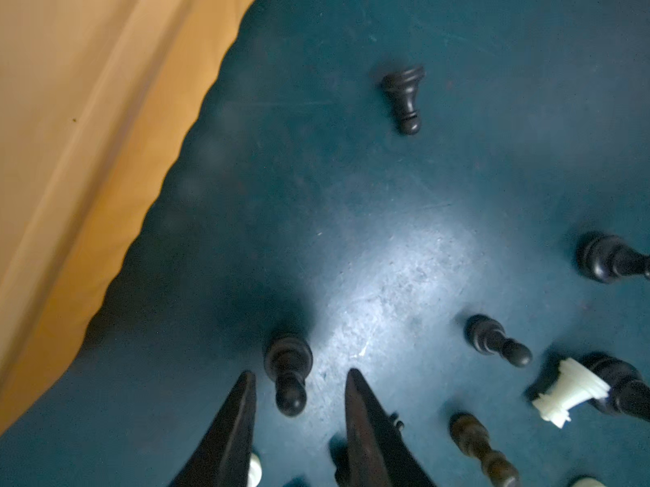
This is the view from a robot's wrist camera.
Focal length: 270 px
- Depth of the yellow storage box at (18, 168) from the viewer?
- 9.1cm
- I want to know how far the upright black pawn at (287, 371) is from the camera.
- 10.4cm
- Pixel (495, 126) is how far from the camera?
- 12.5cm
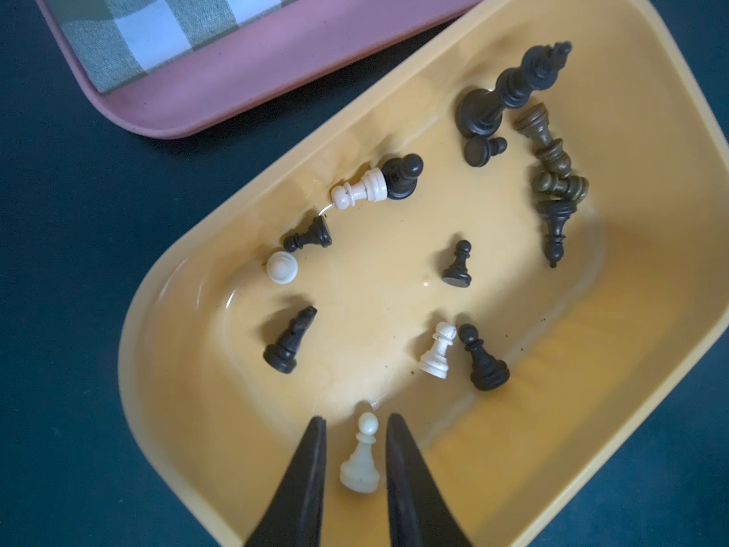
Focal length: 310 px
- Depth of pixel (248, 315) from the viewer?
- 15.7cm
- I want to know how far the black king at (510, 89) is from the camera.
- 14.1cm
- The storage box at (632, 425) is how far from the camera?
- 12.8cm
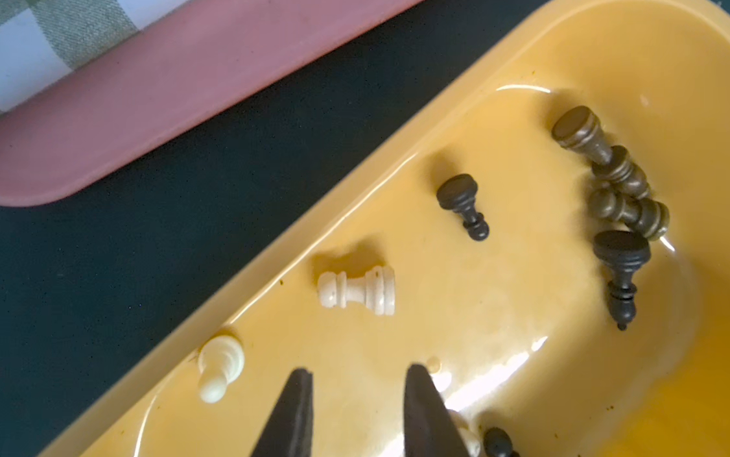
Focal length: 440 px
- Depth of pixel (130, 446) from the viewer?
- 16.2cm
- I want to know how far pixel (452, 336) is from the camera.
- 17.9cm
- Pixel (380, 386) is how far from the camera?
- 17.7cm
